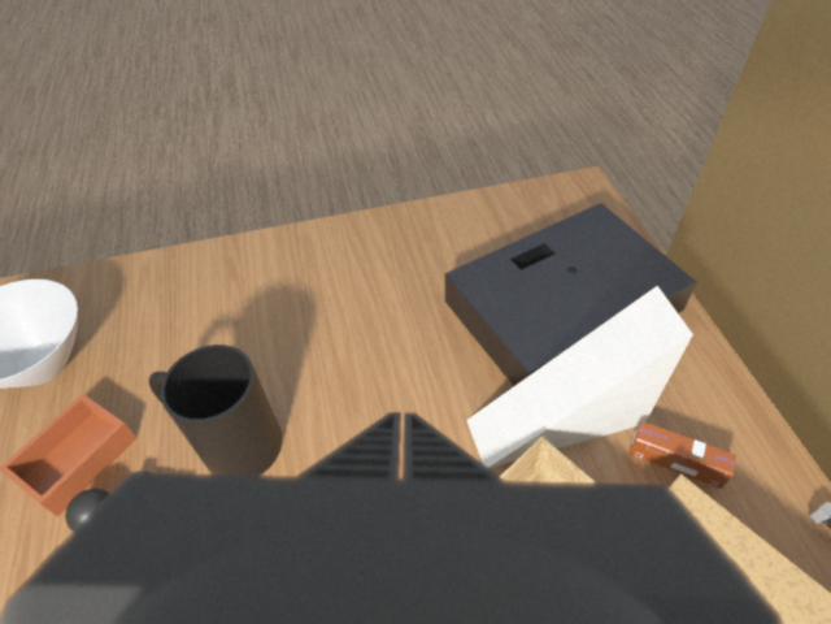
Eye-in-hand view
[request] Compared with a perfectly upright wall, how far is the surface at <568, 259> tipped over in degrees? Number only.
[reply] 90
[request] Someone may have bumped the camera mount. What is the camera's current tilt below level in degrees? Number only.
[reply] 51
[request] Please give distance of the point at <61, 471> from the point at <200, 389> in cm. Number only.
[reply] 15.4
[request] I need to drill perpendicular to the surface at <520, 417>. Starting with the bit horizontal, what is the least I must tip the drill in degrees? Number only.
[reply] 49
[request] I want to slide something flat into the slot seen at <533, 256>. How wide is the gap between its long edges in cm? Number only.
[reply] 2.0
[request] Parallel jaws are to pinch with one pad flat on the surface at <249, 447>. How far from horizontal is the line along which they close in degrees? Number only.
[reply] 0
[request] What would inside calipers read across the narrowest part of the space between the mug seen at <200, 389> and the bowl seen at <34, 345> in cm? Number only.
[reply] 11.0
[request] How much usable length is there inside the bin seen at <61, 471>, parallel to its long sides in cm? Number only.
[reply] 7.9
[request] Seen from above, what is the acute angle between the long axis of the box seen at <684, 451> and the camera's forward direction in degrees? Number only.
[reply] 63
